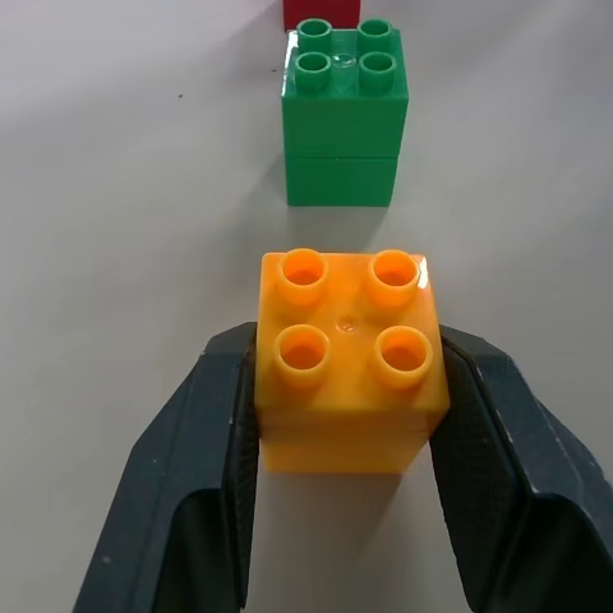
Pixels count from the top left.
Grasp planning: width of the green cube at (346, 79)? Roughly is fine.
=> 3 cm
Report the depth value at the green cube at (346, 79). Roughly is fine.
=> 13 cm
